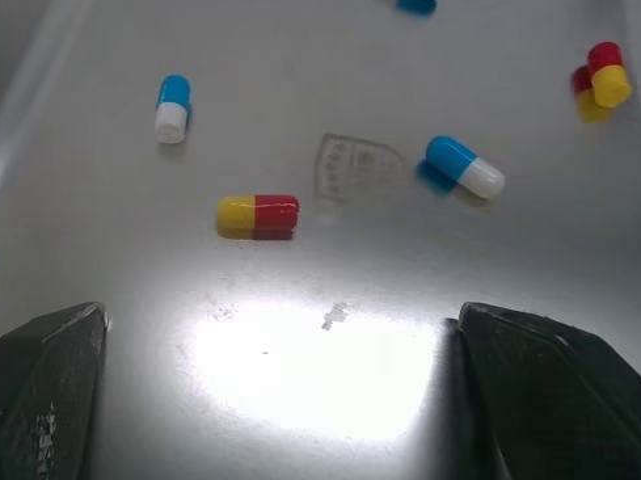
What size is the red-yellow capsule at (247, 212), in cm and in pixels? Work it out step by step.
Real span ≈ 1.7 cm
Endpoints: (216, 212), (298, 212)
Span in the image = 298 − 216 = 82 px
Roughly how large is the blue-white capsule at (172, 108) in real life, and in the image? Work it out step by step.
Real span ≈ 1.6 cm
Endpoints: (170, 141), (175, 75)
Span in the image = √((175 − 170)² + (141 − 75)²) = 66 px
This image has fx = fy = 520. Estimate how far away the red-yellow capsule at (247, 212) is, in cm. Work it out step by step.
Distance = focal length × real span / span in the image = 520 × 1.7 / 82 = 10.8 cm
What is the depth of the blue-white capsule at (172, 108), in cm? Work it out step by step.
Distance = focal length × real span / span in the image = 520 × 1.6 / 66 = 12.6 cm
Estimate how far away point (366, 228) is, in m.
0.11
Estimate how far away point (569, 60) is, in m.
0.14
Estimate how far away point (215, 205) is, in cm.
11.6
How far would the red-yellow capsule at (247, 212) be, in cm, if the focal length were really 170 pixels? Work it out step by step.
Distance = focal length × real span / span in the image = 170 × 1.7 / 82 = 3.5 cm
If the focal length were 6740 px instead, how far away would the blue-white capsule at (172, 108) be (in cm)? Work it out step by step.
Distance = focal length × real span / span in the image = 6740 × 1.6 / 66 = 163.4 cm
